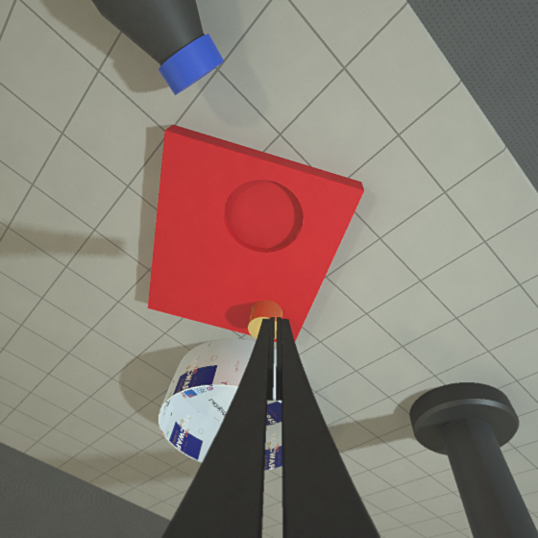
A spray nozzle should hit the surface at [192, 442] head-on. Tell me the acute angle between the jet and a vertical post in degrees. 89
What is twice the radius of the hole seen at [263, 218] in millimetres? 52
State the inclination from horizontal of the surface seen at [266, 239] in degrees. 0
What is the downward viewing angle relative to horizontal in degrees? 55
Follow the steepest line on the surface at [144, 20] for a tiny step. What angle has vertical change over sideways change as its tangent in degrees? 21
